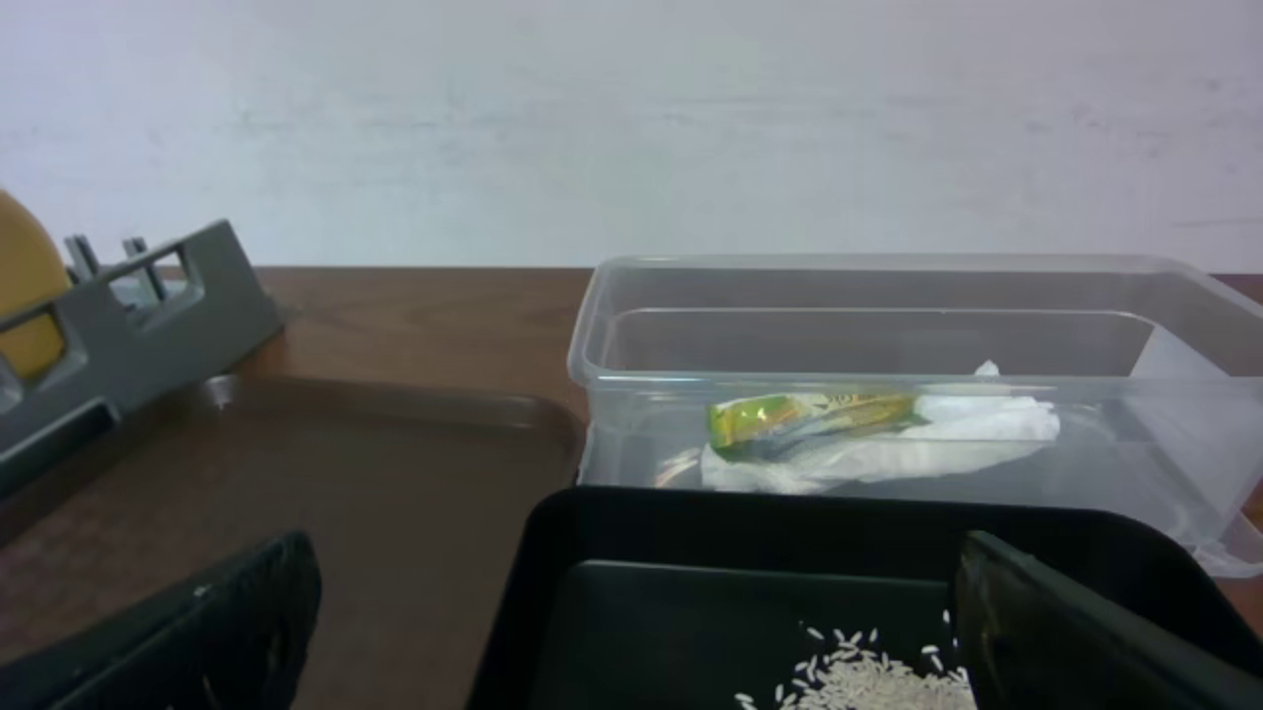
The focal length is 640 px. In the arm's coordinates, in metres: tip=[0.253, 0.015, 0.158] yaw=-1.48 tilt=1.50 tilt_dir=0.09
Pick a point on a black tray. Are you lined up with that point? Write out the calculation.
Black tray: at (673, 582)
Going straight down, the gripper lands: below the picture
Error right in the picture: about 0.010 m
Error up in the picture: about 0.143 m
Picture right, in the arm's axes = (cos(yaw), sin(yaw)) = (cos(-1.48), sin(-1.48)) = (0.091, -0.996)
Picture up, in the arm's axes = (-sin(yaw), cos(yaw)) = (0.996, 0.091)
Move = error right * picture right + error up * picture up = 0.010 * (0.091, -0.996) + 0.143 * (0.996, 0.091) = (0.143, 0.003) m
Target = tip + move = (0.253, 0.015) + (0.143, 0.003) = (0.396, 0.018) m
Distance to move = sqrt(0.143^2 + 0.003^2) = 0.143 m
Lined up (within 0.02 m)? 0.143 >= 0.02, so no
